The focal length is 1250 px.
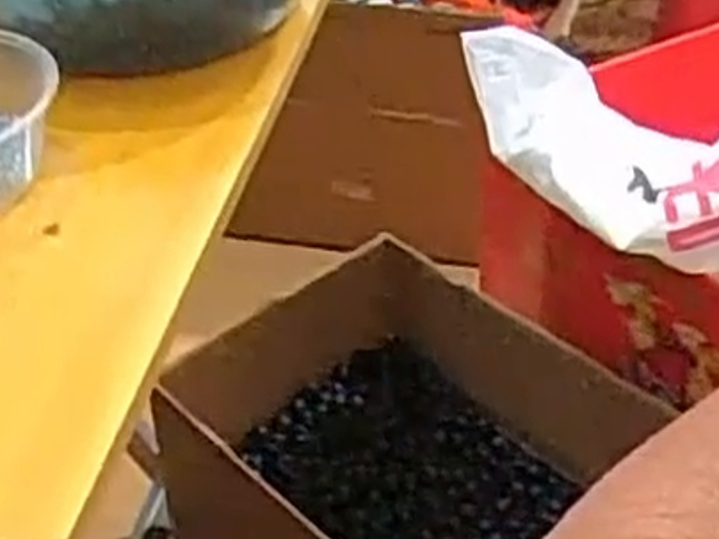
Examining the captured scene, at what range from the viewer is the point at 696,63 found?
3.751 ft

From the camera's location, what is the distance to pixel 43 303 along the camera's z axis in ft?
2.006

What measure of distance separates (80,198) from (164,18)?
5.16 inches

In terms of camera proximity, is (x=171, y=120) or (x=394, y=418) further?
(x=394, y=418)

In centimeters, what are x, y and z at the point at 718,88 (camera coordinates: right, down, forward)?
(33.9, -17.1, 118.2)

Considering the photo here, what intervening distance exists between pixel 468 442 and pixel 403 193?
403 millimetres

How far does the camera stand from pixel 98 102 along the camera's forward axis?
2.348ft

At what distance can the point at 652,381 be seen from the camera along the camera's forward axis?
2.987ft

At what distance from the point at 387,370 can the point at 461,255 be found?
15.18 inches

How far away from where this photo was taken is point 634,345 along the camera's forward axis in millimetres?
917

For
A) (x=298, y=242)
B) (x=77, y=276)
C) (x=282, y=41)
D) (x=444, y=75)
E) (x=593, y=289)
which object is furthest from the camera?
(x=298, y=242)

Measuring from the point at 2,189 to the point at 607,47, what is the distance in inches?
54.61

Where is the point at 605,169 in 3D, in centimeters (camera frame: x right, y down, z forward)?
(16.3, -6.6, 82.6)

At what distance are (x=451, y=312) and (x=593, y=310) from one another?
4.95 inches

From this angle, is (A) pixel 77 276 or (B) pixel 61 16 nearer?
(A) pixel 77 276

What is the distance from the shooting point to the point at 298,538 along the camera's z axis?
0.878 metres

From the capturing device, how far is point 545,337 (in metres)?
0.979

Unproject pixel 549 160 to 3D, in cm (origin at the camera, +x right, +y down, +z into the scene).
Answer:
(12.8, -7.3, 84.4)

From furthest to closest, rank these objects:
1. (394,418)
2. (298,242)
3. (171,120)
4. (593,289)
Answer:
(298,242) → (394,418) → (593,289) → (171,120)

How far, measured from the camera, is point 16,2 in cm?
71.2

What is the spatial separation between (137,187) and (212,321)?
0.738 meters

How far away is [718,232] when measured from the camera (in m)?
0.774

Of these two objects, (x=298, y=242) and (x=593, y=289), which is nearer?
(x=593, y=289)
